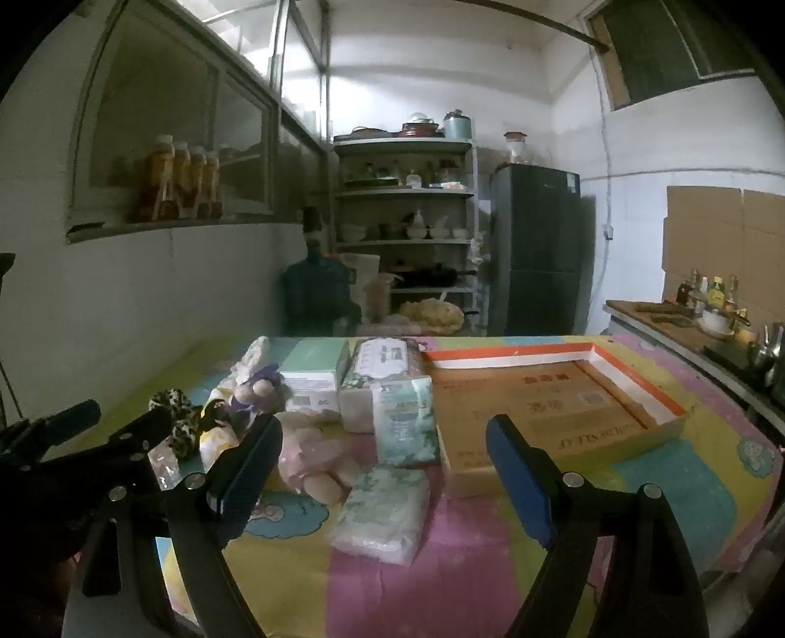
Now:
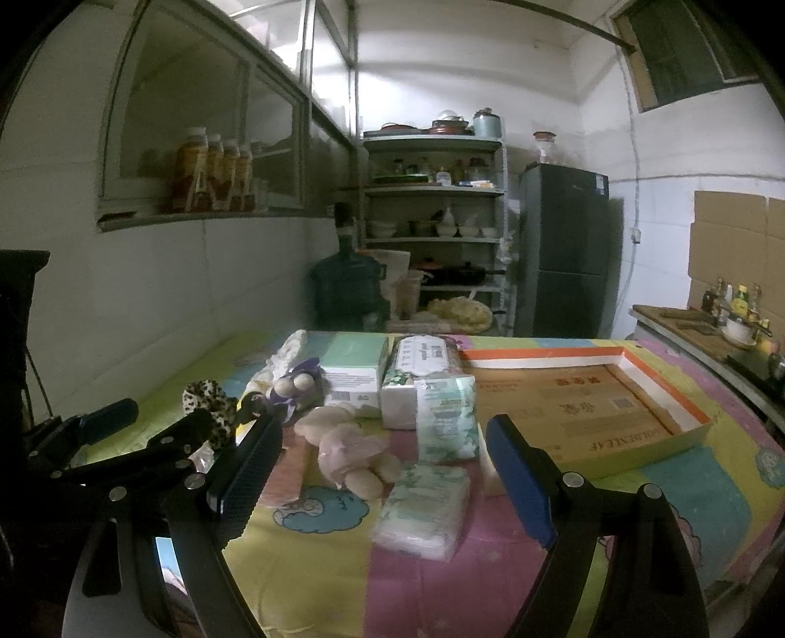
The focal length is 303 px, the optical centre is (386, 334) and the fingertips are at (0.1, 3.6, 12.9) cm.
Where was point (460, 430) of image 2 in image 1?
[418, 432]
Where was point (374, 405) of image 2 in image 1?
[334, 409]
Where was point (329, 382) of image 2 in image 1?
[289, 387]
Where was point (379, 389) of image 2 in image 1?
[338, 393]
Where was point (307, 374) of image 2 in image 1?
[266, 380]
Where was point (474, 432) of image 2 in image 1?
[433, 434]
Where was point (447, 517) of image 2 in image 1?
[405, 520]
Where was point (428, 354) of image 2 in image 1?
[387, 356]
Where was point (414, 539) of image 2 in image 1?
[372, 543]
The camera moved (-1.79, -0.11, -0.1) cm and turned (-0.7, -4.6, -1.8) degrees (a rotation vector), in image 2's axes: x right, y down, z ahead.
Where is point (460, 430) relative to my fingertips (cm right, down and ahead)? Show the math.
In image 1: (418, 432)
Lens distortion: too large to triangulate
Depth by eye ≈ 23.4 cm
Right of the camera ≈ 6.1 cm
Down from the camera ≈ 7.8 cm
From the fingertips = (right, down, depth) − fingertips = (6.1, 7.8, 23.4) − (0.1, 3.6, 12.9) = (6.0, 4.2, 10.5) cm
Between the fingers? no
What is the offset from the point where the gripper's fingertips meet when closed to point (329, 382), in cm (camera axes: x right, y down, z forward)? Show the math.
In image 1: (289, 387)
Lens distortion: too large to triangulate
Depth by eye ≈ 30.1 cm
Right of the camera = (x − centre x) × depth ÷ focal length = (329 − 386) × 30.1 ÷ 303 = -5.7 cm
Down from the camera = (y − centre y) × depth ÷ focal length = (382 − 334) × 30.1 ÷ 303 = 4.8 cm
From the fingertips = (right, down, depth) − fingertips = (-5.7, 4.8, 30.1) − (0.1, 3.6, 12.9) = (-5.8, 1.2, 17.2) cm
Between the fingers? no
